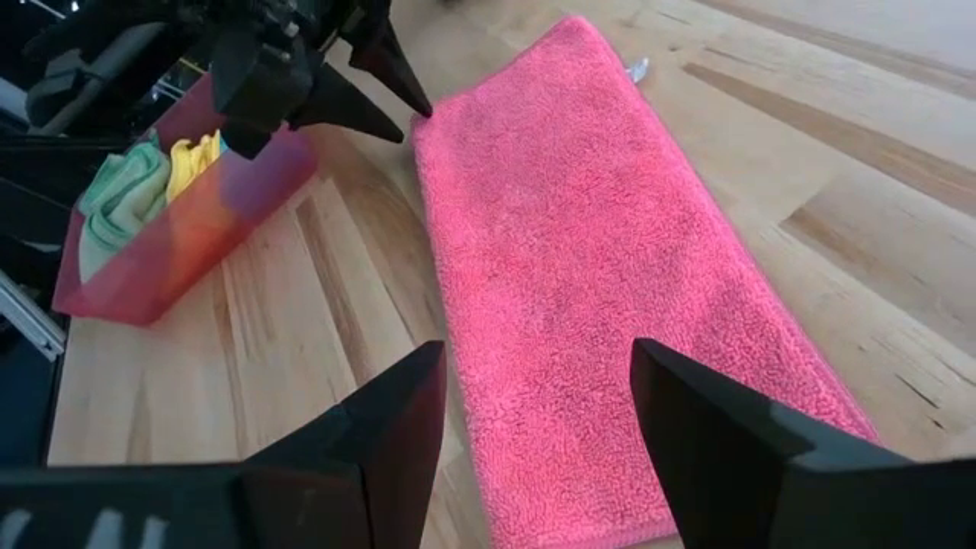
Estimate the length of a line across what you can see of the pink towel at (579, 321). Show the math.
Physical size ≈ 15.1 cm
Endpoints: (466, 397), (727, 223)
Size in the image = √((727 - 466)² + (397 - 223)²) = 314 px
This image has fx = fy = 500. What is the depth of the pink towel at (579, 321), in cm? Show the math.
Distance = focal length × physical size / size in the image = 500 × 15.1 / 314 = 24.0 cm
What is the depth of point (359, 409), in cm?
7.3
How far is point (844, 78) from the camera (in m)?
0.237
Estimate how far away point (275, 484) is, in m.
0.040
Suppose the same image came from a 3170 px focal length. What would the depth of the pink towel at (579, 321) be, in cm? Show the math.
Distance = focal length × physical size / size in the image = 3170 × 15.1 / 314 = 152.4 cm
